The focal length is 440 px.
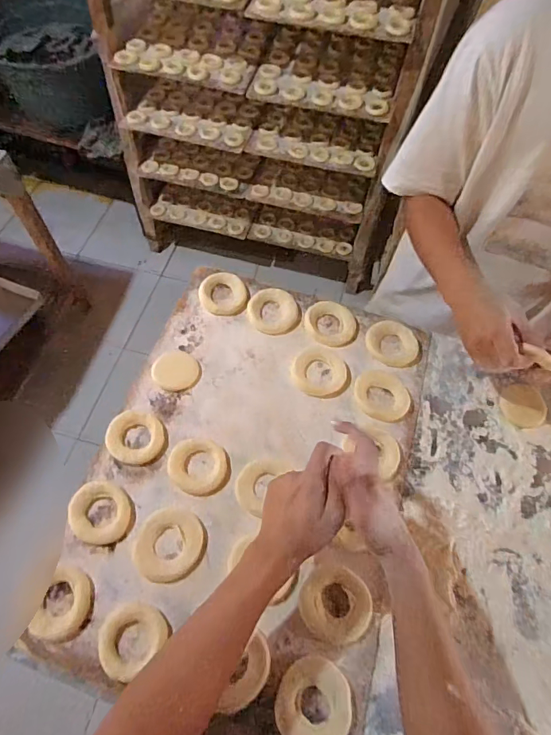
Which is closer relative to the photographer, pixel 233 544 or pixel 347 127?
pixel 233 544

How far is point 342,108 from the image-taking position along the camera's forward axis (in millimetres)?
1271

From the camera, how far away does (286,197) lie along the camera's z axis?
159.6cm

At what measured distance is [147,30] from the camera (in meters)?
1.428

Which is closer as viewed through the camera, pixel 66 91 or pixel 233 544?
pixel 233 544

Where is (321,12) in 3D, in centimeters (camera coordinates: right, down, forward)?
(11.9, -90.9, 113.1)

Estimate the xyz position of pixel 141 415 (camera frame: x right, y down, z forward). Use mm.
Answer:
(-198, 71, 642)

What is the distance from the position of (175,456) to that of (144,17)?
1584 millimetres

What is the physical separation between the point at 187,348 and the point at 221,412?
125 mm

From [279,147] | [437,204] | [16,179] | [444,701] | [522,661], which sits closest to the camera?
[444,701]

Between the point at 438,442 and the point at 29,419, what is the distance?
158.3 cm

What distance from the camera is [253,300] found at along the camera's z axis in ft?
2.449

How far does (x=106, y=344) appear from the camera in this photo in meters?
1.794

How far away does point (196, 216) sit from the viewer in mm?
1812

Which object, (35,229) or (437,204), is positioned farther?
(35,229)

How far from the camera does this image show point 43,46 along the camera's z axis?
173.3 cm

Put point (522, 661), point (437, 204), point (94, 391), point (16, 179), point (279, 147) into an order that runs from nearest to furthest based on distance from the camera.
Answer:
point (522, 661) → point (437, 204) → point (16, 179) → point (279, 147) → point (94, 391)

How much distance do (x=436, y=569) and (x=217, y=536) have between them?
29.1 centimetres

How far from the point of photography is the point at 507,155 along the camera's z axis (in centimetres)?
61.6

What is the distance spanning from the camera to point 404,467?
2.078 ft

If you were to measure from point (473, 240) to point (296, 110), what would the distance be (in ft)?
3.517

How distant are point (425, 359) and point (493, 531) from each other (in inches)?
10.86

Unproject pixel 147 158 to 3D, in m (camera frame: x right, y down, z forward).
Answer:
(-0.490, -0.799, 1.683)
